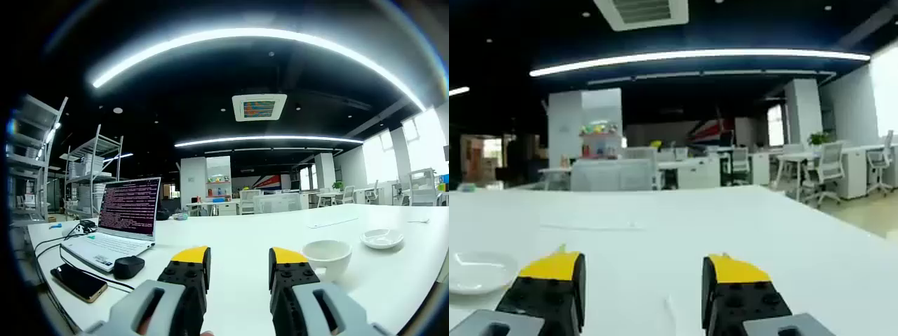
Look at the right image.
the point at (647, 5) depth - 2.3 m
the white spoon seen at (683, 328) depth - 0.2 m
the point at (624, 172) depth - 1.3 m
